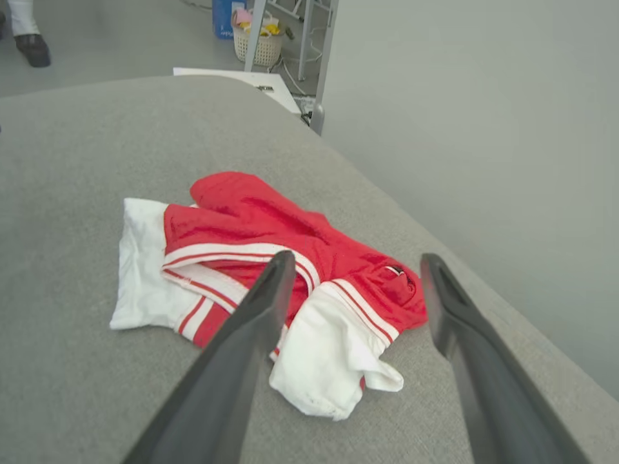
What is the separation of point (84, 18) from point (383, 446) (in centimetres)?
229.1

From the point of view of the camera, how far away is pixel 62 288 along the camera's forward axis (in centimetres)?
28.0

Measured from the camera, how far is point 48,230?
1.038 feet

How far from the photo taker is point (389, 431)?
0.227 meters

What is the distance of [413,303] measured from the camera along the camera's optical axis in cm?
26.5

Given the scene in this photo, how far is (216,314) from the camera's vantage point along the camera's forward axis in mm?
255

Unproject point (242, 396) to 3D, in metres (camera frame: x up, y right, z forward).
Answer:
(-0.035, -0.014, 0.069)

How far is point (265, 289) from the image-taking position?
0.300 ft

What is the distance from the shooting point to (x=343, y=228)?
1.191 feet

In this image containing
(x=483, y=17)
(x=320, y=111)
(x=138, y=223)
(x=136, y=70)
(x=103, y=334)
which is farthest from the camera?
(x=136, y=70)

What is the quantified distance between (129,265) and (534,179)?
1.714ft

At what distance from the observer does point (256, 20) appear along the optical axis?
45.07 inches

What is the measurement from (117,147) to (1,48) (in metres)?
1.600

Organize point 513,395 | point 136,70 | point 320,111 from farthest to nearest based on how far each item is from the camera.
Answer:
1. point 136,70
2. point 320,111
3. point 513,395

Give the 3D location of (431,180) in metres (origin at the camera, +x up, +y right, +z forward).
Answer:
(0.102, 0.240, 0.598)

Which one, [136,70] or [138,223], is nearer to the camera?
[138,223]

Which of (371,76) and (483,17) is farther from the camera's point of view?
(371,76)

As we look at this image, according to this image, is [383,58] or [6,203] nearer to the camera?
[6,203]

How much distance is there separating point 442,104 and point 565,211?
0.859ft

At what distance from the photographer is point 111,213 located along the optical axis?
1.099ft

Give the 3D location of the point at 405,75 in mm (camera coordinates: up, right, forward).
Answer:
(294, 180, 572)

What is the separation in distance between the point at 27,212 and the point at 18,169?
0.242 ft

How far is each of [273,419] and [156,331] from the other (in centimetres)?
11.4
